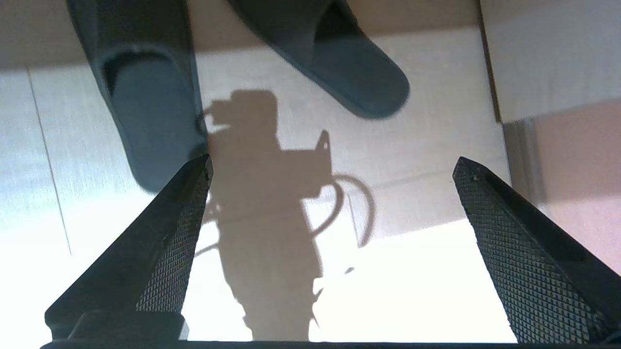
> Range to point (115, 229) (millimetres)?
297 mm
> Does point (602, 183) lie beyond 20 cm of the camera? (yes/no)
Yes
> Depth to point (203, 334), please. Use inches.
13 in
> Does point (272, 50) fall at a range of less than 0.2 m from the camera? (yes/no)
No
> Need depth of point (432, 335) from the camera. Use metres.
0.38 m
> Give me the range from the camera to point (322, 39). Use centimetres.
34 cm
